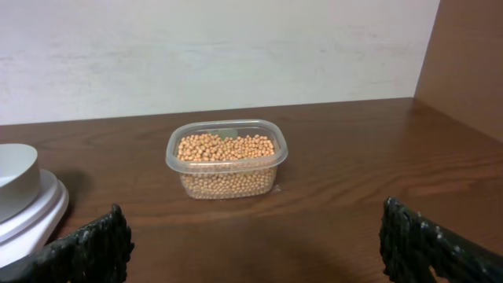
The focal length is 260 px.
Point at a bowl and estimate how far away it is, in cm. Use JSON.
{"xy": [20, 171], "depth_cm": 27.2}
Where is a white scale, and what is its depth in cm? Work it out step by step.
Position in the image: (27, 229)
Opposite edges: (17, 213), (48, 237)
Apparent span = sqrt((48 - 17)^2 + (237 - 213)^2) = 39 px
Physical span: about 4.1 cm
Depth = focal length * physical span / apparent span = 260 * 4.1 / 39 = 27.3 cm
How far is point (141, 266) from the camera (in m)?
0.270
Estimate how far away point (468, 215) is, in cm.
32.8
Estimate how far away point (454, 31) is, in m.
0.582
